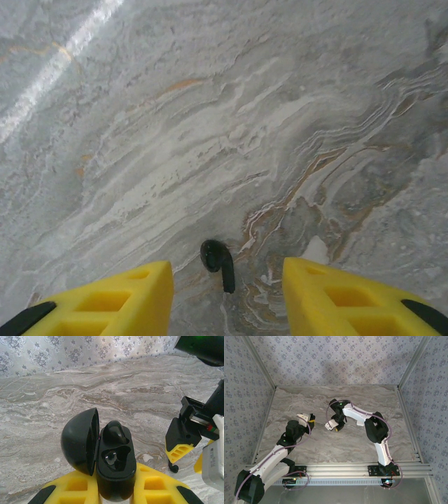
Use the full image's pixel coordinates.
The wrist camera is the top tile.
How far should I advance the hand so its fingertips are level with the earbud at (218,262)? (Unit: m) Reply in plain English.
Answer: Along the tool axis, the earbud at (218,262) sits beyond the tool tip by 0.030m.
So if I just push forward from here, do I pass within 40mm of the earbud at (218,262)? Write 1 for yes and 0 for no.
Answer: 1
